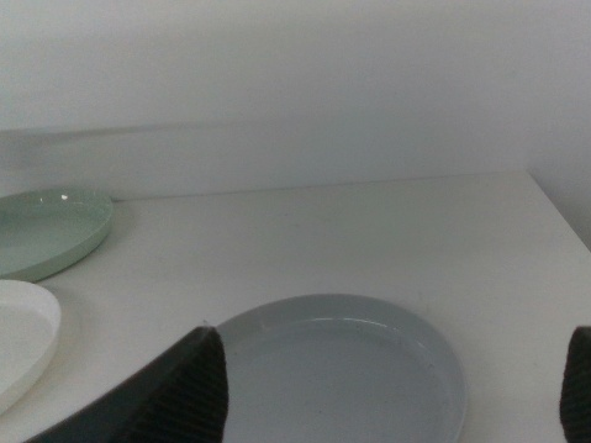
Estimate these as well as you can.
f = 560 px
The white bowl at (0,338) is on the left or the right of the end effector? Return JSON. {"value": "left"}
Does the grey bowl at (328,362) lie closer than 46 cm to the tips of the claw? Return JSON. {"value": true}
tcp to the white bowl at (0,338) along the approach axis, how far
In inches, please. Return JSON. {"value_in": 10.2}
